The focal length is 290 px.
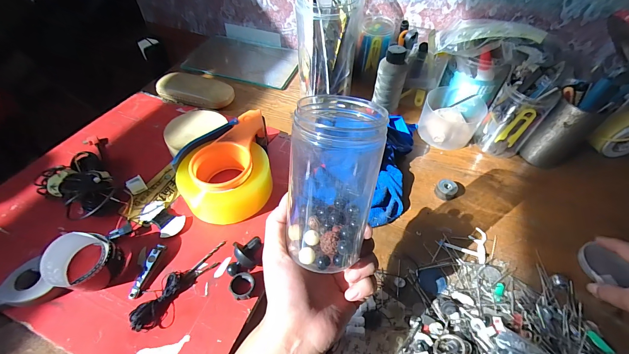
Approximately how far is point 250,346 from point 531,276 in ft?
1.132

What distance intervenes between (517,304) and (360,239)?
0.767 feet

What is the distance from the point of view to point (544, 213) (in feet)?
1.385

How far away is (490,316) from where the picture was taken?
315mm

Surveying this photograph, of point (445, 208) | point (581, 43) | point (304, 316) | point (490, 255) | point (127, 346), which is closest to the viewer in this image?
point (304, 316)

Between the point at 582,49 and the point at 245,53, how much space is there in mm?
698

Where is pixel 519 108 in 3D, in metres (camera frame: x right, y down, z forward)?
(0.302, -0.101, 0.425)

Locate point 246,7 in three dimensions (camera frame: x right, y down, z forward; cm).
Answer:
(-15.9, -39.5, 67.1)

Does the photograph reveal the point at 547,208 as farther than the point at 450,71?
No

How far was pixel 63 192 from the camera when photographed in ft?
1.256

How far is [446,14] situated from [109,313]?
0.674 m

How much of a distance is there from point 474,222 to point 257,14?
2.053ft

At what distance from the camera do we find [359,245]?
23.6 cm

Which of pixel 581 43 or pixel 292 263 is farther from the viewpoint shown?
pixel 581 43

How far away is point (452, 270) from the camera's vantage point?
14.13 inches

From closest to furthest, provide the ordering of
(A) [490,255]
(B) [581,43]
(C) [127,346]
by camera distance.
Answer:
1. (C) [127,346]
2. (A) [490,255]
3. (B) [581,43]

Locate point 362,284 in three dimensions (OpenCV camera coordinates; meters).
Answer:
(0.039, 0.089, 0.238)

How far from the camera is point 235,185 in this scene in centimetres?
36.4

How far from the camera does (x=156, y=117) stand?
1.729 ft

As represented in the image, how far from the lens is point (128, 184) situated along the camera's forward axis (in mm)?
393

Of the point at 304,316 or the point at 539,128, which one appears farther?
the point at 539,128

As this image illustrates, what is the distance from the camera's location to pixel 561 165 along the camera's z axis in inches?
18.59

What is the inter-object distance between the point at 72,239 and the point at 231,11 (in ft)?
1.968
